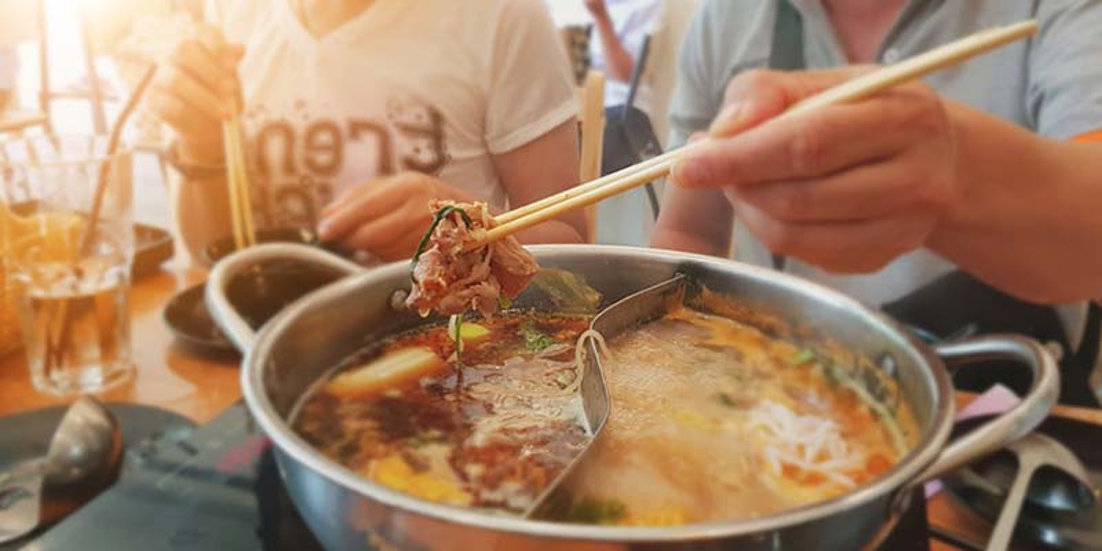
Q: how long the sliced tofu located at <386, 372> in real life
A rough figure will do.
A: 6 centimetres
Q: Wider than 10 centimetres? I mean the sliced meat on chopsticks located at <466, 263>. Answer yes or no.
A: no
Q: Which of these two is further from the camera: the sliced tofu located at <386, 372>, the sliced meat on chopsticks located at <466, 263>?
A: the sliced tofu
